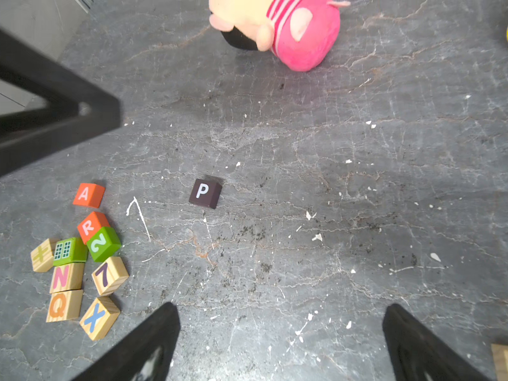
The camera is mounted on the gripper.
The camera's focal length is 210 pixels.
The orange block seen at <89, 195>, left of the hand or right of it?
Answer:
left
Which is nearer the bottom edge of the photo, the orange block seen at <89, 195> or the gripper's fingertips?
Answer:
the gripper's fingertips
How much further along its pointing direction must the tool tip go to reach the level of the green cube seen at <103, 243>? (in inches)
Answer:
5.7 in
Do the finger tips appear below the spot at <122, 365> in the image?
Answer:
no
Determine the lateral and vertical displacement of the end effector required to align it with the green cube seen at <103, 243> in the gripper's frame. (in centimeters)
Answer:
22.5 cm left; 8.6 cm down
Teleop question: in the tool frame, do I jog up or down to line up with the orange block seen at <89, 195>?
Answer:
down
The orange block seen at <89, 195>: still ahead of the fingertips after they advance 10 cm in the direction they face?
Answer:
yes
